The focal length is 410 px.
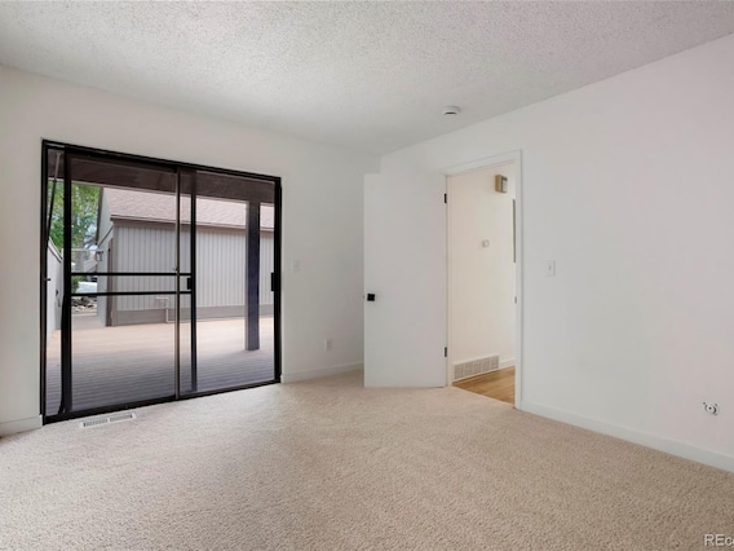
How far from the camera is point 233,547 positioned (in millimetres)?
1637

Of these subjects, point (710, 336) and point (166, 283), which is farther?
point (166, 283)

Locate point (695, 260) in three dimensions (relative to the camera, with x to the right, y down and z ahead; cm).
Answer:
(198, -9, 240)

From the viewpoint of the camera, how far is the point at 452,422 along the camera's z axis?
3.02m

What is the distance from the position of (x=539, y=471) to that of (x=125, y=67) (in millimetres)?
3679

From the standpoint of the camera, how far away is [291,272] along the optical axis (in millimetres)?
4169

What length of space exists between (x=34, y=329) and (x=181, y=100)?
80.4 inches

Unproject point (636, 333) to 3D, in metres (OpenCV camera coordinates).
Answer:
(1.80, 0.38, 2.66)

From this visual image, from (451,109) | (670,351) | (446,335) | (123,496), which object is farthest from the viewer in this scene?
(446,335)

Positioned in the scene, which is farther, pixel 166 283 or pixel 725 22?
pixel 166 283

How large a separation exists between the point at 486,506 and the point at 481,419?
1.20m

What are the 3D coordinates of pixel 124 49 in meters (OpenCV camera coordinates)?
(-1.52, -1.42, 2.58)

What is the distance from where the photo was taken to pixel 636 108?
268cm

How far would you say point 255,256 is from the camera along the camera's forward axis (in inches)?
187

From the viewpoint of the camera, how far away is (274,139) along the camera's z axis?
410 cm

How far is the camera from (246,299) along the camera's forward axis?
504cm

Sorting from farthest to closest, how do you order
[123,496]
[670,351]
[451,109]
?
[451,109] → [670,351] → [123,496]

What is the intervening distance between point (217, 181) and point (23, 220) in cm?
163

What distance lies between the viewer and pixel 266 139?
4052 millimetres

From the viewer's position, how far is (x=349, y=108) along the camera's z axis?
3461mm

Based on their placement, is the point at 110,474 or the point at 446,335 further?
the point at 446,335

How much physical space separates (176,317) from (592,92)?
3805 mm

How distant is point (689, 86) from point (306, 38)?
92.3 inches
